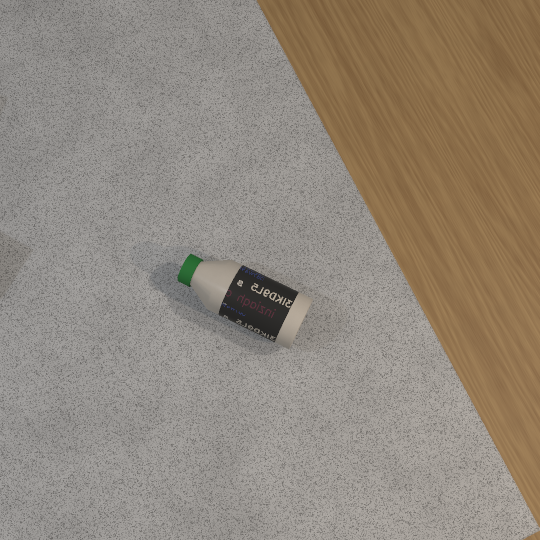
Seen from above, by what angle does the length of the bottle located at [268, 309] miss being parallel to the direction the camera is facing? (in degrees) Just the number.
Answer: 68
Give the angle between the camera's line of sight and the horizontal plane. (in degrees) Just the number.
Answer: 77
